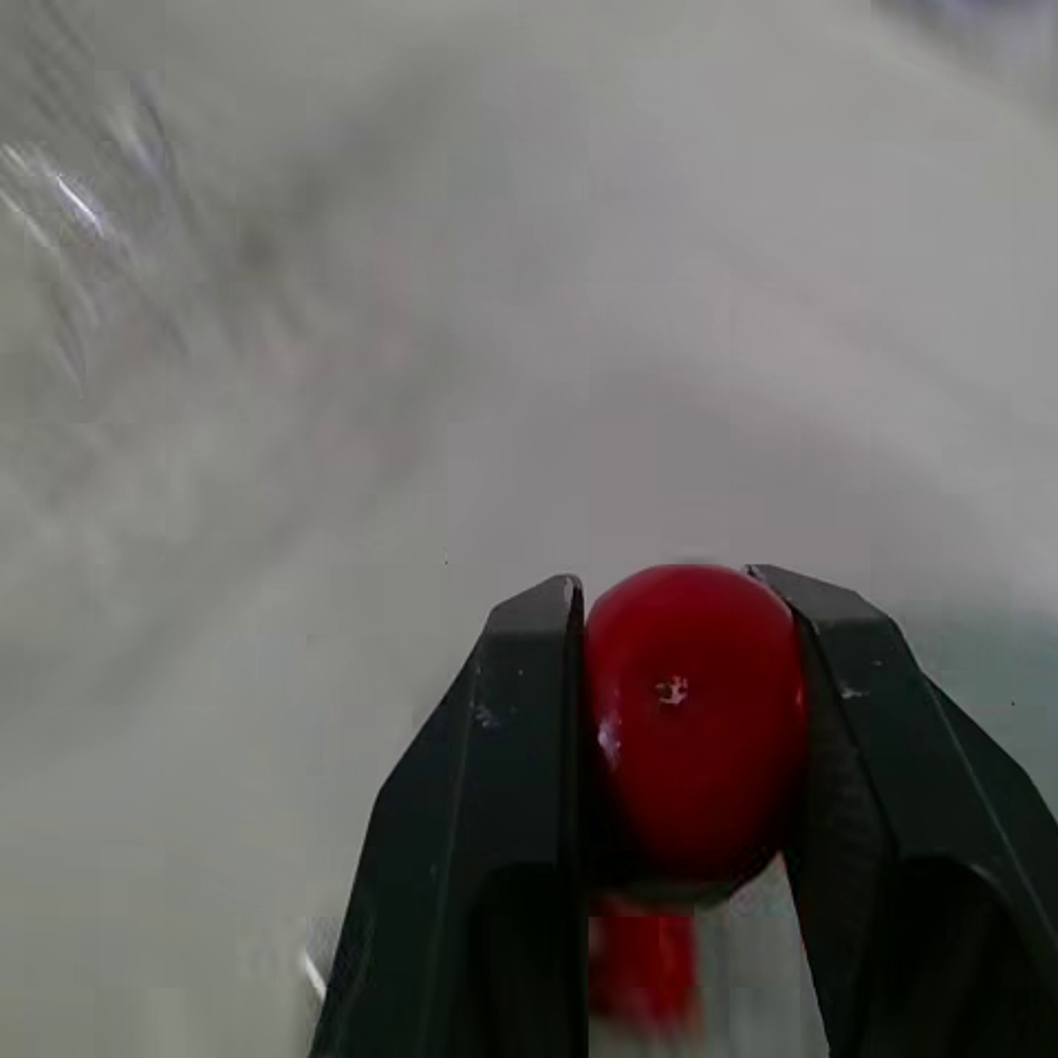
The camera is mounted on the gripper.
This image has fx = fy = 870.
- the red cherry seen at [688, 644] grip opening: 0.7 inches.
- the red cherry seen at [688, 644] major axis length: 1.1 inches.
